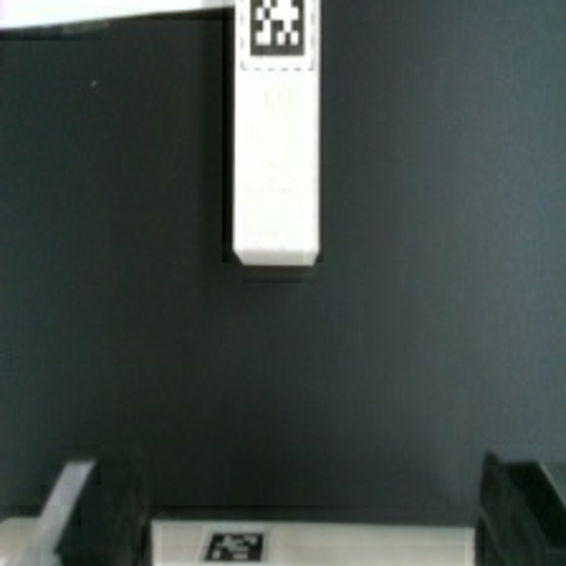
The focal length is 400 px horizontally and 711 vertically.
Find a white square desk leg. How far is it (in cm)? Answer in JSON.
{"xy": [279, 41], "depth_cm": 14.3}
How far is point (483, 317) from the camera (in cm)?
17.0
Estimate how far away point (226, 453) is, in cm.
16.7
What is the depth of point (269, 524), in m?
0.167
